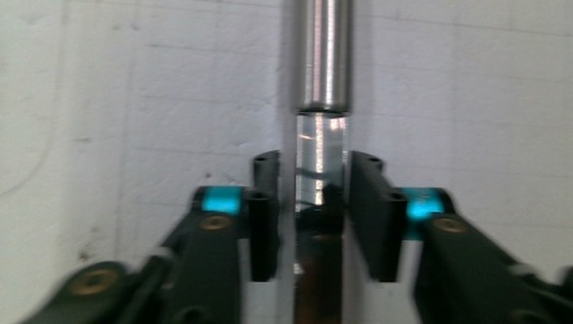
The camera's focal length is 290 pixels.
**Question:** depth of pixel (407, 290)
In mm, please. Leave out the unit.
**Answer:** 109

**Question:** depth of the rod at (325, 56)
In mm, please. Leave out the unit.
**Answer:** 85

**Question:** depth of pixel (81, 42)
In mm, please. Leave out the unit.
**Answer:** 109

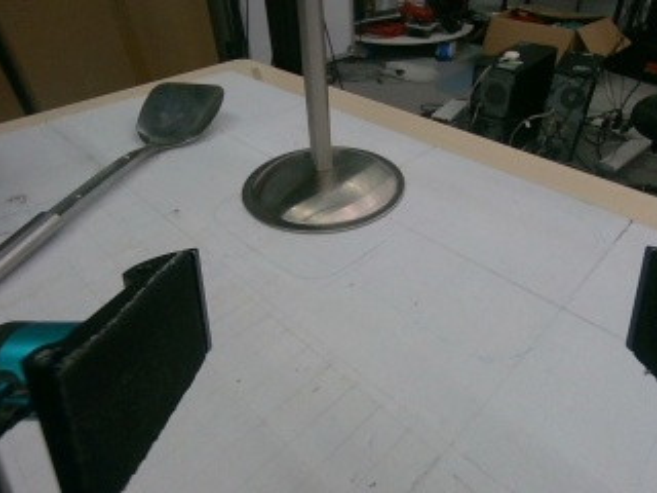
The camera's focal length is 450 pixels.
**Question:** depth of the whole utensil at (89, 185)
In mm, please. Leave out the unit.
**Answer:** 420

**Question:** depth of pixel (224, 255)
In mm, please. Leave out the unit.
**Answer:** 346

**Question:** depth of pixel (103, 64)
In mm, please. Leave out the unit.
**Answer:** 1584

